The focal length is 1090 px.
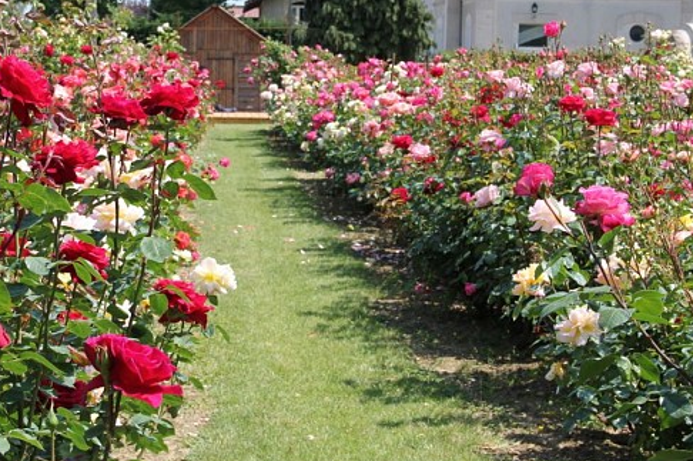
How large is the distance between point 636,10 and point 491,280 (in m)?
28.8

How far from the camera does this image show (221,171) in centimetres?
1440

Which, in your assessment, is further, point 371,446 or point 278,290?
point 278,290

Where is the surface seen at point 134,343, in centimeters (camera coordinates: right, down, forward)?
(-37, 20, 193)

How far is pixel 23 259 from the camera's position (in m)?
2.41

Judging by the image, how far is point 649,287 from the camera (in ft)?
11.7

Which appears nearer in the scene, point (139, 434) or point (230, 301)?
point (139, 434)

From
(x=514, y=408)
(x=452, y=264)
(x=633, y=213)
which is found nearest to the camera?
(x=633, y=213)

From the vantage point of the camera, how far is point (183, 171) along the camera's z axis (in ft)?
8.81

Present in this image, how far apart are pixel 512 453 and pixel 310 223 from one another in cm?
628

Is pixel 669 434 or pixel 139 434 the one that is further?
pixel 669 434

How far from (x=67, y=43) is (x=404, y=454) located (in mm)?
6950

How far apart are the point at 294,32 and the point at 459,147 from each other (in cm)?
2641

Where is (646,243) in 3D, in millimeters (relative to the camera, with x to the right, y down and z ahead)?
(1049, 44, 3859)

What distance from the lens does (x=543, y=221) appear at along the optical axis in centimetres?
304

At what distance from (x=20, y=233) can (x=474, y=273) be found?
407 centimetres

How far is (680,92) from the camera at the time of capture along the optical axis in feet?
19.8

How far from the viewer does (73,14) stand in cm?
1081

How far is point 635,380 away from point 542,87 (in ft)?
9.19

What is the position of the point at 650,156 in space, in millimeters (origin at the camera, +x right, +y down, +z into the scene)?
(1363, -333, 4932)

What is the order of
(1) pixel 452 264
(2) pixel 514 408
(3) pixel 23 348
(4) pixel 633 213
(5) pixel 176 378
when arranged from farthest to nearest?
(1) pixel 452 264 → (2) pixel 514 408 → (4) pixel 633 213 → (5) pixel 176 378 → (3) pixel 23 348

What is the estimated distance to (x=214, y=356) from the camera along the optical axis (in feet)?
19.3

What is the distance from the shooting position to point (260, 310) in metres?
6.91
